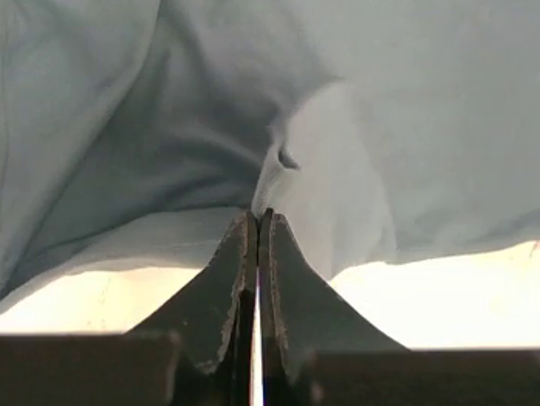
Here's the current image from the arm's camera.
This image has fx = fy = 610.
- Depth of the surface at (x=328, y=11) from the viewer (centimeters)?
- 35.2 centimeters
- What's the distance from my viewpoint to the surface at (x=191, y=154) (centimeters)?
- 33.0 centimeters
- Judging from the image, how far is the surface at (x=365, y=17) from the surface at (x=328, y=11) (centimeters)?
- 2.5 centimeters
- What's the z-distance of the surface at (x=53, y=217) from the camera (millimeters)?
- 309 millimeters
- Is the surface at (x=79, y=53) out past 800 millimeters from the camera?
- no
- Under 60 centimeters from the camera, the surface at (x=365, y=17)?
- yes
